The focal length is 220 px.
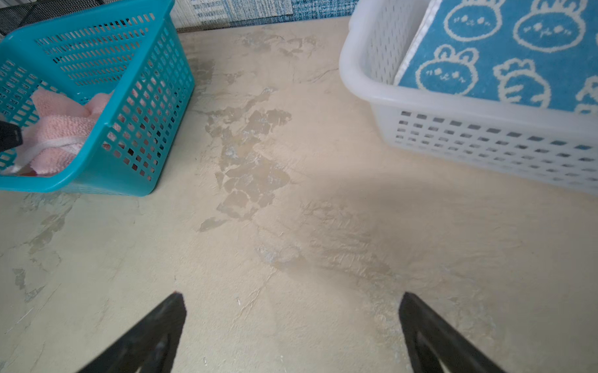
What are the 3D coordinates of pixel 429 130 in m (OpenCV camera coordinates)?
(0.100, -0.041, 0.171)

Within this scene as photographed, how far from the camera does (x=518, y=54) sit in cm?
20.5

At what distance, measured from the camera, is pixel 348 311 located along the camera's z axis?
0.190 meters

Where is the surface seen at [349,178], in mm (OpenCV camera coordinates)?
(52, -8, 235)

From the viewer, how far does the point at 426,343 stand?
0.080 metres

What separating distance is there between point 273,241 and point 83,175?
0.182 meters

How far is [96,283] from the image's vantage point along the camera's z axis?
0.253 metres

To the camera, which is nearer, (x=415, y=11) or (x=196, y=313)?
(x=196, y=313)

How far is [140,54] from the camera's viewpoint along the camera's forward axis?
0.224 m

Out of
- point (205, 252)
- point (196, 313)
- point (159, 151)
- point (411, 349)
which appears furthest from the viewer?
point (159, 151)

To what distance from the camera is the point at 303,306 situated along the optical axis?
19.8cm

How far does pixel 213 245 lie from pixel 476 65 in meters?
0.311

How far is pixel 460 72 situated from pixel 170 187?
343 millimetres

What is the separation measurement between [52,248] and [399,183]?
17.47 inches

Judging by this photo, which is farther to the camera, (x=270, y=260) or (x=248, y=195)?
(x=248, y=195)

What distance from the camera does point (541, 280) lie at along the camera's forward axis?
17.1cm

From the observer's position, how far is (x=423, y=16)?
27.1 centimetres

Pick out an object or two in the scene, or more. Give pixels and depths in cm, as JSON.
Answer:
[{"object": "folded blue towel", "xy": [512, 48], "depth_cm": 21.0}]
